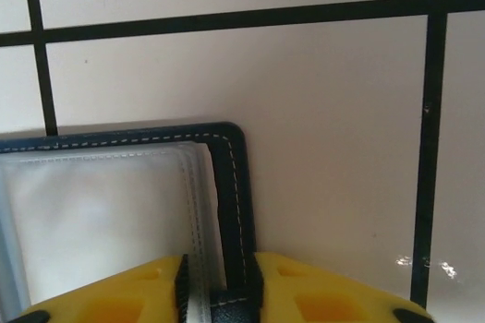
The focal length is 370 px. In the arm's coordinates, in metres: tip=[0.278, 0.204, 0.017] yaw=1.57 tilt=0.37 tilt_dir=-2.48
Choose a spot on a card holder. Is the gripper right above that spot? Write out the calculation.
Card holder: pixel (235, 190)
Spot straight below the gripper: (225, 259)
Offset right in the image: about 0.003 m
Offset up in the image: about 0.020 m
Image right, in the arm's axes = (cos(yaw), sin(yaw)) = (cos(1.57), sin(1.57)) = (0.001, 1.000)
Image up, in the arm's axes = (-sin(yaw), cos(yaw)) = (-1.000, 0.001)
Move = offset right * image right + offset up * image up = 0.003 * (0.001, 1.000) + 0.020 * (-1.000, 0.001) = (-0.020, 0.003) m
New position = tip + move = (0.278, 0.204) + (-0.020, 0.003) = (0.258, 0.207) m
Length of the move = sqrt((-0.020)^2 + 0.003^2) = 0.02022 m
Lined up (within 0.02 m)? 0.02022 >= 0.02, so no
